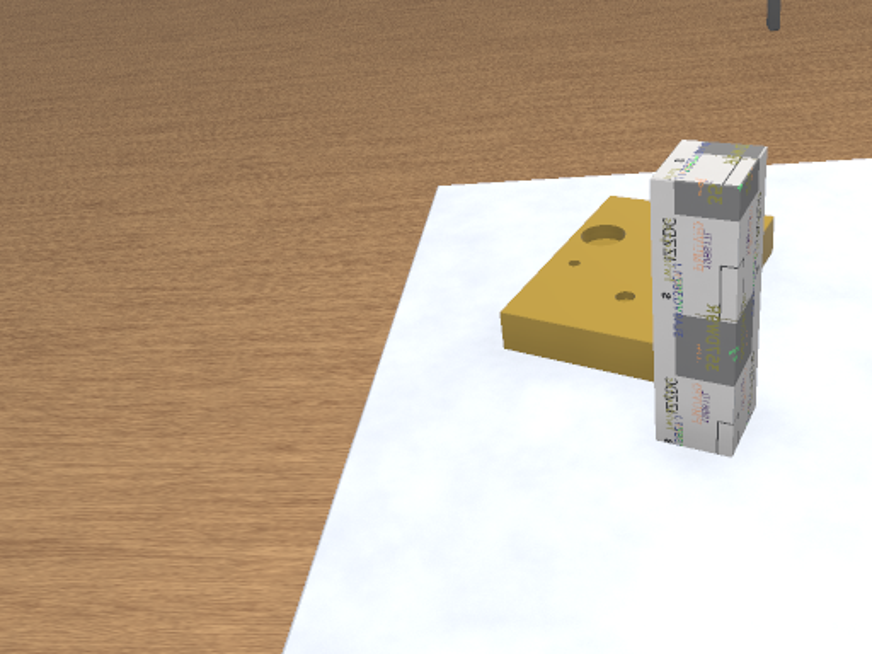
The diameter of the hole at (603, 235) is 0.036 meters.
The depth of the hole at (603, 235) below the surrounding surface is 0.013 meters.
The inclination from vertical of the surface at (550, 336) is 0 degrees.
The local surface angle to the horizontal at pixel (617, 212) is 0 degrees.
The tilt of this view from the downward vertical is 58 degrees.
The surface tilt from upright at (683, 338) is 0 degrees.
